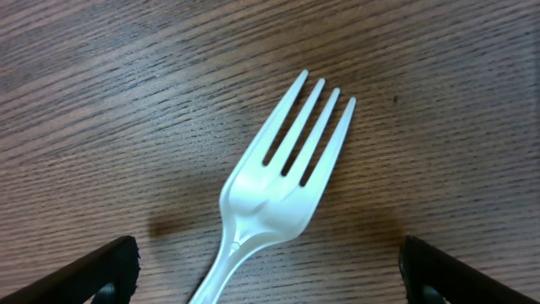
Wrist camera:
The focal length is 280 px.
### Before grasping the white fork, what lateral and vertical alignment move is needed?
0.0 centimetres left and 1.3 centimetres up

### find the forward offset of the white fork from the fingertips along the approach axis
Around 0.8 centimetres

